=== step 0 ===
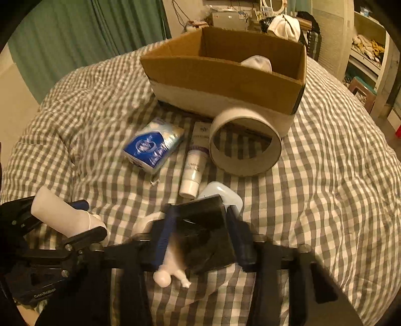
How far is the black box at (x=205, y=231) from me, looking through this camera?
About 12.0 cm from the camera.
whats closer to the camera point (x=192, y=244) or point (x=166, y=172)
Point (x=192, y=244) is the nearer one.
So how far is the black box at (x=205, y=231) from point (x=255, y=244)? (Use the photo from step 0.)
It comes to 5.5 cm.
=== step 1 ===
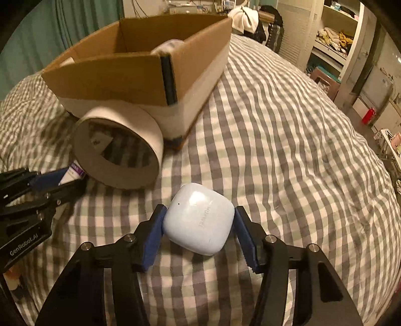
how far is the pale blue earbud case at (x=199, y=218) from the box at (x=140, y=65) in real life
Approximately 10.7 cm.
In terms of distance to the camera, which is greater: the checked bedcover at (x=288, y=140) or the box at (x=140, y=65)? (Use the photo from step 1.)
The checked bedcover is the farther one.
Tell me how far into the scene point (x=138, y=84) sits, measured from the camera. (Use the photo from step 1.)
Its depth is about 9.0 cm.
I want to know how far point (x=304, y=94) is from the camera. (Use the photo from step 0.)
Roughly 23.8 cm.
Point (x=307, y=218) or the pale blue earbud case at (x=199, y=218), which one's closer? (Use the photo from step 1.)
The pale blue earbud case at (x=199, y=218) sits closer.
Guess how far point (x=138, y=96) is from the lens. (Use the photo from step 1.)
Close to 10.1 cm.
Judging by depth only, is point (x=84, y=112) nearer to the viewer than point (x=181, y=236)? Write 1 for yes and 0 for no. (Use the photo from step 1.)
0
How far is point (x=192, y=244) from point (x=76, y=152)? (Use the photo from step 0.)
That's roughly 30.0 cm.
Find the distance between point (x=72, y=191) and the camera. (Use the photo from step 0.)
Depth: 20.1 cm.
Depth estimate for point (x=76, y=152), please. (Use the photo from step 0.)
24.7 cm.
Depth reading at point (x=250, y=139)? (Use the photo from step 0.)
About 21.5 cm.
